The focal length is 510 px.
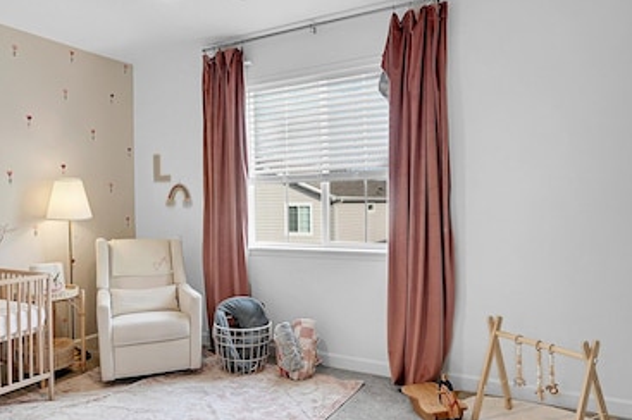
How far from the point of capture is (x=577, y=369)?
9.78ft

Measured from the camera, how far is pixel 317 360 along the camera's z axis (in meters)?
3.56

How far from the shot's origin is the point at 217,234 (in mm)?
3878

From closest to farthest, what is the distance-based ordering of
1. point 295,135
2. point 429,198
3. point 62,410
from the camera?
point 62,410, point 429,198, point 295,135

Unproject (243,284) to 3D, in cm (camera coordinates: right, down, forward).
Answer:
(-56, 57, 381)

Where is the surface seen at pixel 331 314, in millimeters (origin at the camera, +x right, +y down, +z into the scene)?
(95, 739, 3626)

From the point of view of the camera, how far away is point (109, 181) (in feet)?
13.6

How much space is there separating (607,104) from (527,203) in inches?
25.5

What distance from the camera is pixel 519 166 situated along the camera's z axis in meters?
3.08

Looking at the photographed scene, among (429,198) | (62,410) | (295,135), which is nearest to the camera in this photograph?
(62,410)

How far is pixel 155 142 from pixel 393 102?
82.7 inches

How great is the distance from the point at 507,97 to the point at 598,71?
17.7 inches

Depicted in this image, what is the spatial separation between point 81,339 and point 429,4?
3148 mm

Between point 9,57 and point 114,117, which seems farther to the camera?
point 114,117

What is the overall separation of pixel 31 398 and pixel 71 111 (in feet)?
7.03

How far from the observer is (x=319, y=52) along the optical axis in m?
3.60

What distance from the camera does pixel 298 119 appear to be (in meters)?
3.76

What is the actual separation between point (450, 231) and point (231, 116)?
1783 mm

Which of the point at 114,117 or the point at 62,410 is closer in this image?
the point at 62,410

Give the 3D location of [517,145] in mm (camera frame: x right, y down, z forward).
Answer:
(1148, -374, 3081)

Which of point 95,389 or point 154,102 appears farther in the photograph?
point 154,102

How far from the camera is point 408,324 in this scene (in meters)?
3.26

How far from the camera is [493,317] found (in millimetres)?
2841
